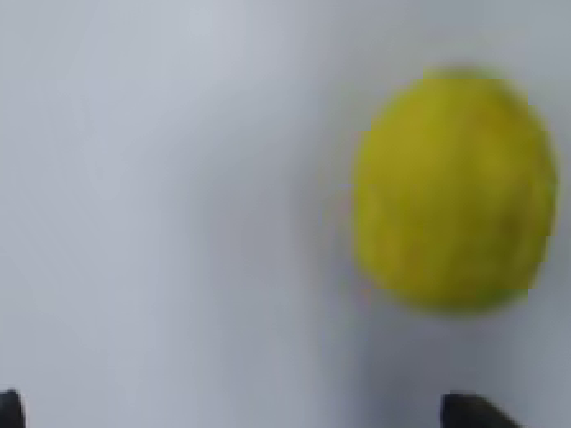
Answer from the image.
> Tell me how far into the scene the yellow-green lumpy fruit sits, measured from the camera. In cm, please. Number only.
22.3
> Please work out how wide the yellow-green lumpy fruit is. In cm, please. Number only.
6.2
